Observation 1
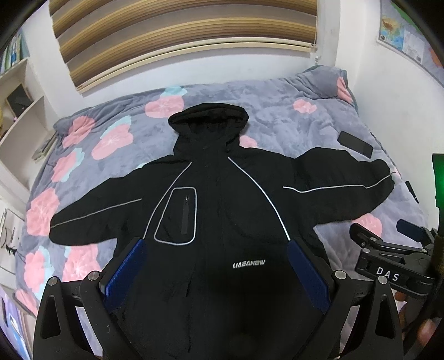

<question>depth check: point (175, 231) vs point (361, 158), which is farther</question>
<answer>point (361, 158)</answer>
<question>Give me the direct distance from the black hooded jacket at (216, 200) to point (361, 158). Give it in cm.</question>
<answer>54.9</answer>
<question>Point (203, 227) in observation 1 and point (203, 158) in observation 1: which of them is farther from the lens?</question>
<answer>point (203, 158) in observation 1</answer>
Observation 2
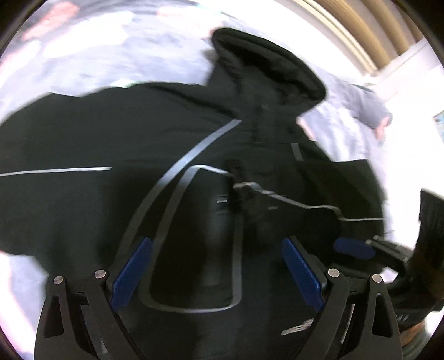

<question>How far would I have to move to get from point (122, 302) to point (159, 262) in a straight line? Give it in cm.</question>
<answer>9.3</answer>
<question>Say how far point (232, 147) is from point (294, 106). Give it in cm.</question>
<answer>20.1</answer>
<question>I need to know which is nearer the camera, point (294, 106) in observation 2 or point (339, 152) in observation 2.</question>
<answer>point (294, 106) in observation 2</answer>
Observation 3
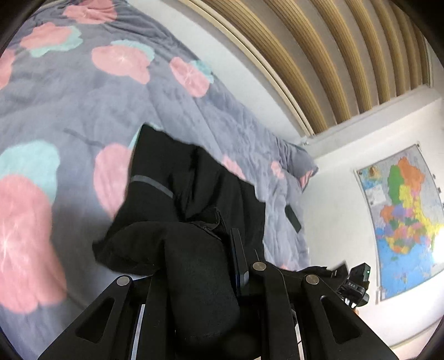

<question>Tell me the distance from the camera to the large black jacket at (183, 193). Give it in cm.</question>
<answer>36.6</answer>
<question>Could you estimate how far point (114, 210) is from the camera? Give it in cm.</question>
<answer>26.8</answer>
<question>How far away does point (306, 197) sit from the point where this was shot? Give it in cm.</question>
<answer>111.3</answer>
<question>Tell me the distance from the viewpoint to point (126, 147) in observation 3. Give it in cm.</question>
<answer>33.1</answer>
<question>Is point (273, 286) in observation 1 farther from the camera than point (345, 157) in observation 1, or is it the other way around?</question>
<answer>point (345, 157) in observation 1</answer>
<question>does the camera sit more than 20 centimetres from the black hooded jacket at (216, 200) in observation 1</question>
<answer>Yes.</answer>
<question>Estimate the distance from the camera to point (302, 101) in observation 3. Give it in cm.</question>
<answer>77.9</answer>
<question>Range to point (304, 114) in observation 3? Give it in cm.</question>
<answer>86.1</answer>
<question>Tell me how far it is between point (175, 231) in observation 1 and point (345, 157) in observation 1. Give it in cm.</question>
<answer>52.7</answer>
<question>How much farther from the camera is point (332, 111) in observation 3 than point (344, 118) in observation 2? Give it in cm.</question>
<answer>28.6</answer>
